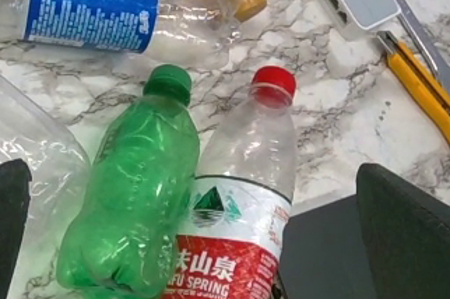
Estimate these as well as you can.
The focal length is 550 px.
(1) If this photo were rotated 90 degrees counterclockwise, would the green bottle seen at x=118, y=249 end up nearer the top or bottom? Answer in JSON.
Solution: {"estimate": "bottom"}
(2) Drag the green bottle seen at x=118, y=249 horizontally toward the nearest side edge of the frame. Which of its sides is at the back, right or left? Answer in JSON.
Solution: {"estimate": "right"}
